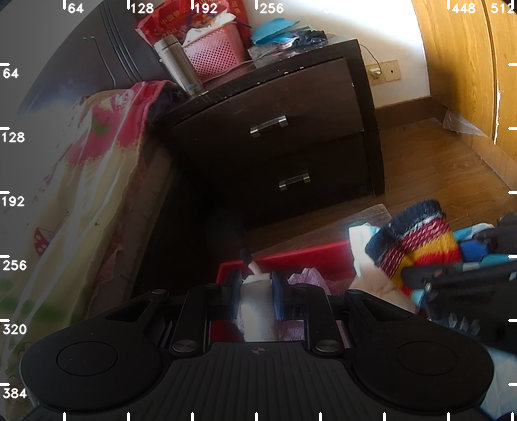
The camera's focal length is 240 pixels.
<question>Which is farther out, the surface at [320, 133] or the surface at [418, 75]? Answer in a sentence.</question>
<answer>Depth comparison of the surface at [320, 133] and the surface at [418, 75]: the farther is the surface at [418, 75].</answer>
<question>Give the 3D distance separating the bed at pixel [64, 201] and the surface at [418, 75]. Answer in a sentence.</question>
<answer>As the crow flies, the bed at pixel [64, 201] to the surface at [418, 75] is 136.5 cm.</answer>
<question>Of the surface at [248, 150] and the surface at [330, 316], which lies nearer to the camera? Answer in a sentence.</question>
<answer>Checking the surface at [248, 150] against the surface at [330, 316], the one with less depth is the surface at [330, 316].</answer>
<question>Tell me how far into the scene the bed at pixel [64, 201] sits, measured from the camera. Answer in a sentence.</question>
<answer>Relative to the camera, the bed at pixel [64, 201] sits at a depth of 46.3 cm.</answer>
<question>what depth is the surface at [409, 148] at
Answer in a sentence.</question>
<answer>The surface at [409, 148] lies at roughly 81.6 cm from the camera.</answer>
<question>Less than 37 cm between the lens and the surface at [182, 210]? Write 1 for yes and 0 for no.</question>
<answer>0</answer>
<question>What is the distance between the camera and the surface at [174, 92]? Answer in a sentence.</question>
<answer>The surface at [174, 92] lies at roughly 63.8 cm from the camera.</answer>
